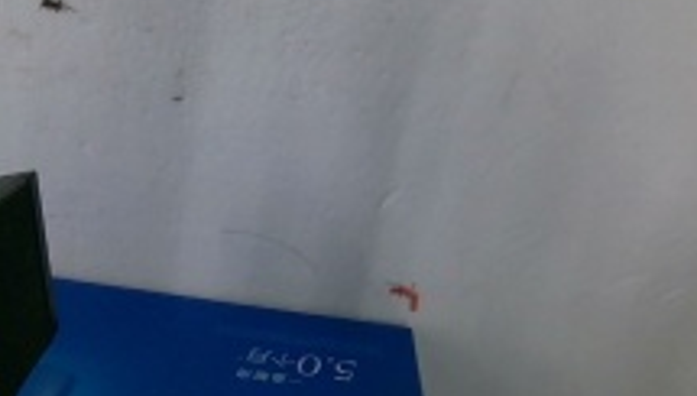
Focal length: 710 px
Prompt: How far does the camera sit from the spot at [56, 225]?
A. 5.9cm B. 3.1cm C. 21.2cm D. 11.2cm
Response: C

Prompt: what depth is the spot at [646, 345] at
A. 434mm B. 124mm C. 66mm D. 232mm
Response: D

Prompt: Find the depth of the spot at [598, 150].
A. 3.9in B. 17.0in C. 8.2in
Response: C

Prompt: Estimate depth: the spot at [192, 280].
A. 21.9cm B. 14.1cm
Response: A

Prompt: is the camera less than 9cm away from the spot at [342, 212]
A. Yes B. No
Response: B

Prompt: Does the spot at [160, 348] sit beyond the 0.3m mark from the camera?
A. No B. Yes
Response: A

